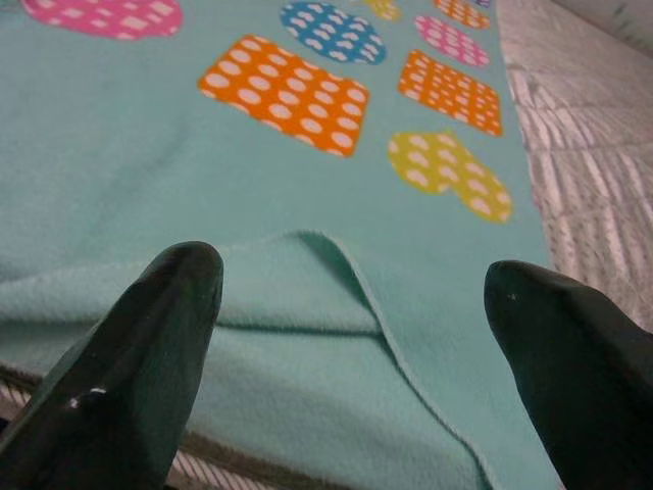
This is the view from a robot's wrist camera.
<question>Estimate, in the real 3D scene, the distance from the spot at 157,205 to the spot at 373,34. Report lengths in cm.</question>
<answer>41.1 centimetres</answer>
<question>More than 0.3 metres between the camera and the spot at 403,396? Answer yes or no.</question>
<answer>No</answer>
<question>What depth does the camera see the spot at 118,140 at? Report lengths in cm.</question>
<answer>26.1 centimetres</answer>
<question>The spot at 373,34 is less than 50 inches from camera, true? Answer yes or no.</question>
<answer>Yes</answer>
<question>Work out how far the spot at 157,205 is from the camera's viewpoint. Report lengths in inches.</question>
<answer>9.5 inches</answer>
